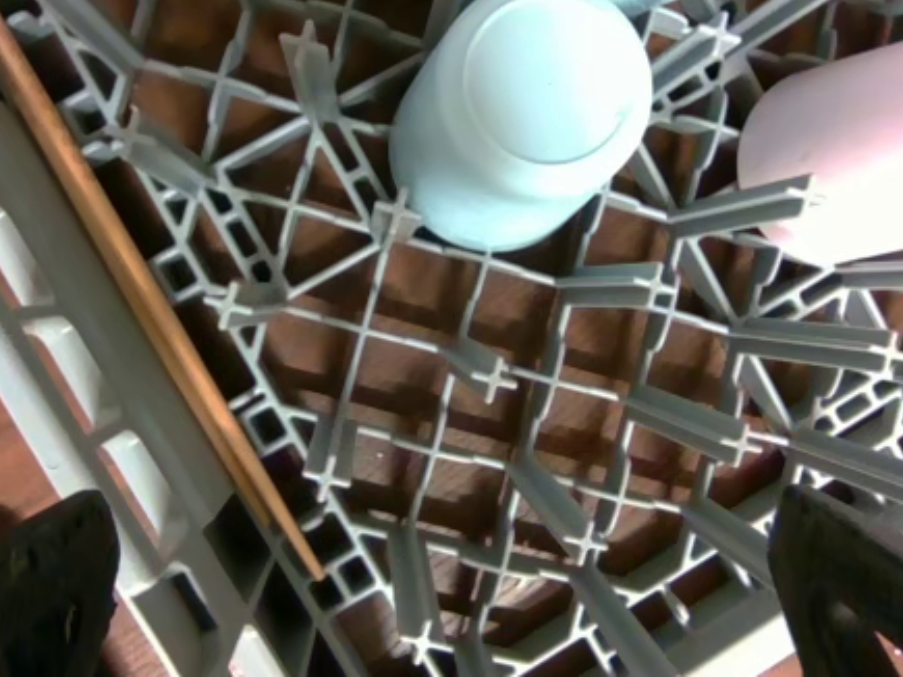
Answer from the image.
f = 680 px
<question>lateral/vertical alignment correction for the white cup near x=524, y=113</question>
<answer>The move is 2.4 cm right and 4.4 cm up.</answer>
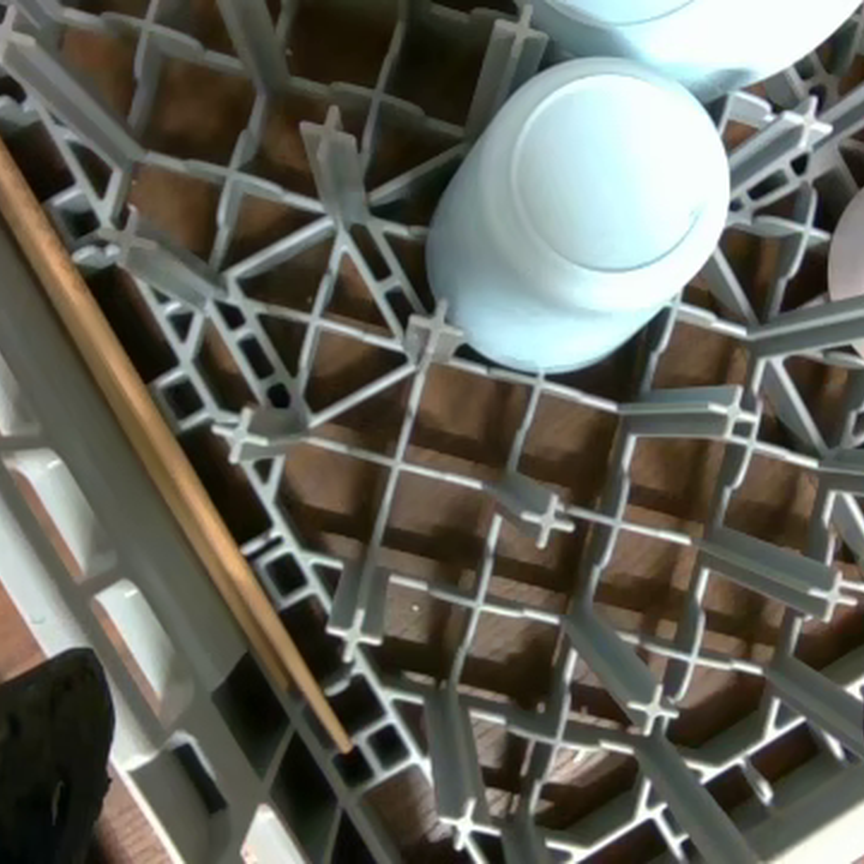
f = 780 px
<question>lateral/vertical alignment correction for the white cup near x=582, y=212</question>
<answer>The move is 2.4 cm right and 4.4 cm up.</answer>
